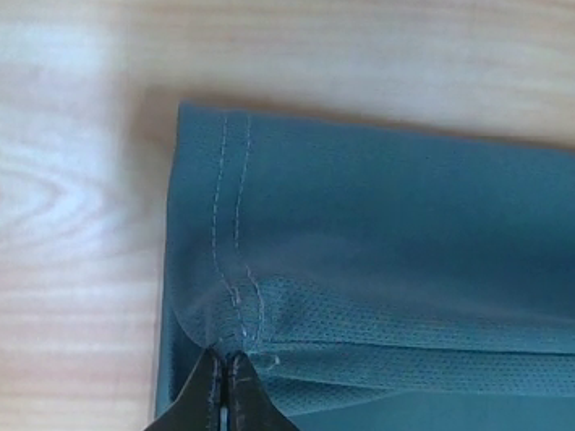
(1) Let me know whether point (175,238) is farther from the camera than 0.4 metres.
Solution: no
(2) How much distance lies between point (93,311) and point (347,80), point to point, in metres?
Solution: around 0.108 metres
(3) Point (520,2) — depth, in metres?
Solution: around 0.193 metres
